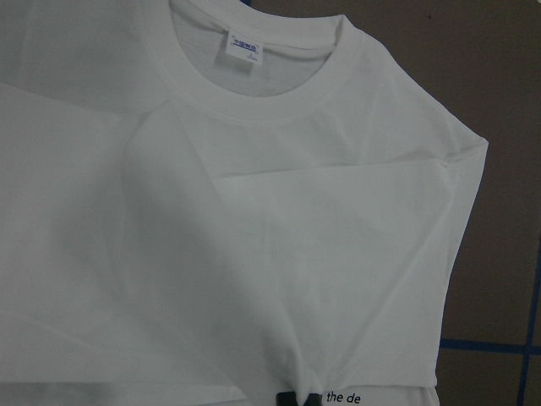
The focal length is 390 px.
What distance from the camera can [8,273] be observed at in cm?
25.8

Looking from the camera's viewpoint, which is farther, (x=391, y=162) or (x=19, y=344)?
(x=391, y=162)

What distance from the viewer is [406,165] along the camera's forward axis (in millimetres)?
379

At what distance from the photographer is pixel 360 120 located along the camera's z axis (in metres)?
0.361

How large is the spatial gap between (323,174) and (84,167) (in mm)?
191

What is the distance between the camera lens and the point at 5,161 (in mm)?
258

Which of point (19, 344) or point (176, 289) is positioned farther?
point (19, 344)

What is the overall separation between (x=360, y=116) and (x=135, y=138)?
205 mm

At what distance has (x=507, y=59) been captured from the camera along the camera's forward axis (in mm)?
432

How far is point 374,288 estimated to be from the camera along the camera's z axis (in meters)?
0.364

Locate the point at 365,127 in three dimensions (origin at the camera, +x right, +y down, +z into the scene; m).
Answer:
(0.087, -0.072, 0.363)

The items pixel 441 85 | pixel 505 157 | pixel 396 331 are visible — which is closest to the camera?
pixel 396 331

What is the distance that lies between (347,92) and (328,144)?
0.052 m

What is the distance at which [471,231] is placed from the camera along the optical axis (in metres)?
0.409

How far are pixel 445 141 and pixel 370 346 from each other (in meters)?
0.214

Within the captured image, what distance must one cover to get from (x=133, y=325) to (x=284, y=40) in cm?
25.5

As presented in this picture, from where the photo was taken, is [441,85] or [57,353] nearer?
[57,353]

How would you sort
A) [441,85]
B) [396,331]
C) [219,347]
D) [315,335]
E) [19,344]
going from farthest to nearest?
[441,85] → [396,331] → [315,335] → [19,344] → [219,347]

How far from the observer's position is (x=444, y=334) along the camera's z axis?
1.291 feet

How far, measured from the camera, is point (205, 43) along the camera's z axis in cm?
30.9

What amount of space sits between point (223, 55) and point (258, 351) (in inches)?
9.20

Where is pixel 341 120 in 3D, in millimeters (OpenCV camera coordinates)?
(63, -76, 353)

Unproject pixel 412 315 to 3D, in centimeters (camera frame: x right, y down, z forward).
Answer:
(13.6, 10.7, 37.9)
